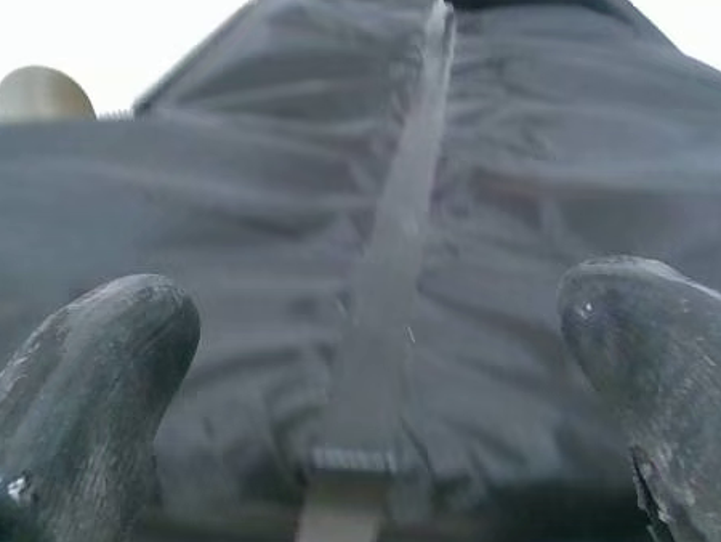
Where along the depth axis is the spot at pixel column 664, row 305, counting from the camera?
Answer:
Its depth is about 3.1 in.
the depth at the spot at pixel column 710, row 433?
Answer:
The camera is 2.8 in from the spot at pixel column 710, row 433.
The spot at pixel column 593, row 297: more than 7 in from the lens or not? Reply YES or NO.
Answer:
NO.
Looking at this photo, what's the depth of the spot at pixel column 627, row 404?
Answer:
Maybe 3.4 in.
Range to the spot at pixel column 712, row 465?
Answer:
That's 2.8 in.
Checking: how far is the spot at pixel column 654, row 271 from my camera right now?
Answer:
About 3.3 in.
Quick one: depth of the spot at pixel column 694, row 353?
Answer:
About 2.8 in from the camera.
